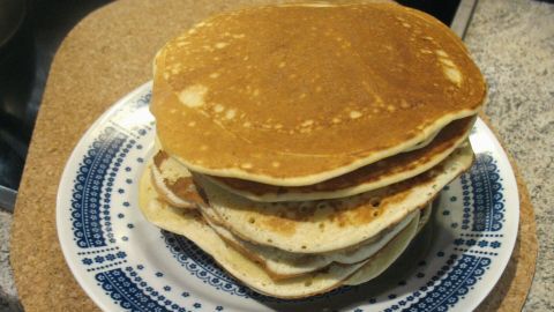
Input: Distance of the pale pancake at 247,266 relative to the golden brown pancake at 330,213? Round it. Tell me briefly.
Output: Around 0.05 metres.
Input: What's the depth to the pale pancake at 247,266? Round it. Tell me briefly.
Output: About 0.46 metres.
